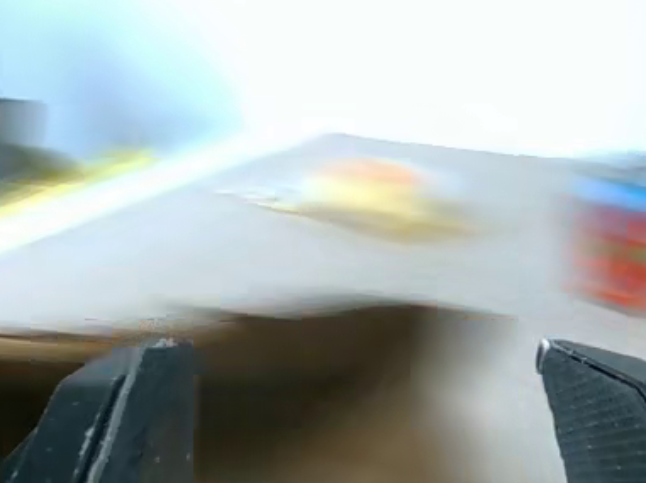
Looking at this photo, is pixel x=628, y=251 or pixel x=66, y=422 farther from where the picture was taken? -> pixel x=628, y=251
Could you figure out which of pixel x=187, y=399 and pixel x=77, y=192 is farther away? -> pixel x=77, y=192
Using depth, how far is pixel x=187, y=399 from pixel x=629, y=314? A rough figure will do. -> 375 millimeters
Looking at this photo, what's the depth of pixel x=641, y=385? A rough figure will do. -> 79 millimeters
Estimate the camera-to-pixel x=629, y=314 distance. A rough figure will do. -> 404 millimeters
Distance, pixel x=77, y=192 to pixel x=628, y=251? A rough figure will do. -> 694 millimeters
